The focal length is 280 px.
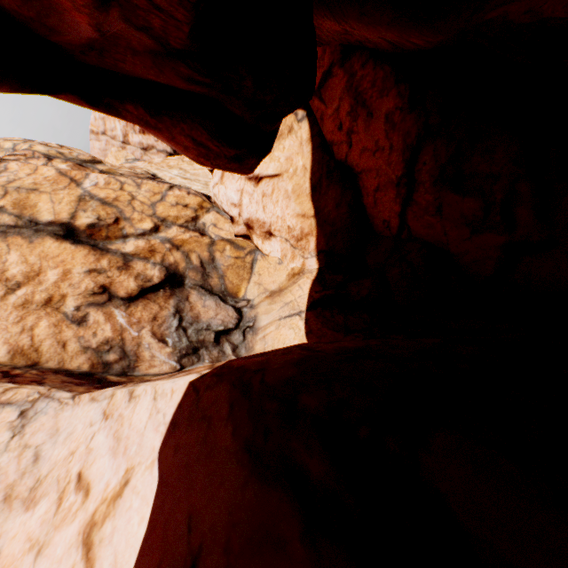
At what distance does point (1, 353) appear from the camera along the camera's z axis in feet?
34.6

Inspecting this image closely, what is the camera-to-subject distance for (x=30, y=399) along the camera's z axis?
802 cm

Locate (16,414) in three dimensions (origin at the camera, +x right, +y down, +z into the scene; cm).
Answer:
(-719, 349, 763)

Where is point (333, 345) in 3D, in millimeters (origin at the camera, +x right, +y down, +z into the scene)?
(948, 1188, 5469)

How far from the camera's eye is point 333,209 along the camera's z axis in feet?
43.5

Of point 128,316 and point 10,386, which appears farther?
point 128,316

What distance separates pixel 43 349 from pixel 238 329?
7.93 metres

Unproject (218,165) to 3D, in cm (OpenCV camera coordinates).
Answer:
(-128, -232, 556)

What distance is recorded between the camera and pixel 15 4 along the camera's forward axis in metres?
2.29

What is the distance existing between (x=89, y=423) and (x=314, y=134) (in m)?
13.6

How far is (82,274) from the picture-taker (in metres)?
13.0

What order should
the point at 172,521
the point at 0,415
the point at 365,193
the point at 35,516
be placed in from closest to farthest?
1. the point at 172,521
2. the point at 35,516
3. the point at 0,415
4. the point at 365,193

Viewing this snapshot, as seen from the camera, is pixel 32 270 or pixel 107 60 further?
pixel 32 270

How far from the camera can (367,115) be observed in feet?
34.6

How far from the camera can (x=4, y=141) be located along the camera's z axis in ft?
56.3

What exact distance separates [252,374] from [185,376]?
2.29 m

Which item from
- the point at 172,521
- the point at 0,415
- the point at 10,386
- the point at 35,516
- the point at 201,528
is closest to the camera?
the point at 201,528

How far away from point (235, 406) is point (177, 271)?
12.0m

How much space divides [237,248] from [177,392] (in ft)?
37.6

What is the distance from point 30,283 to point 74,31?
43.1 ft

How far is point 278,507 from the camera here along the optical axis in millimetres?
3143

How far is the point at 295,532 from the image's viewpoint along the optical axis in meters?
2.92

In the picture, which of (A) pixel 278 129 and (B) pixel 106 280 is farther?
(B) pixel 106 280
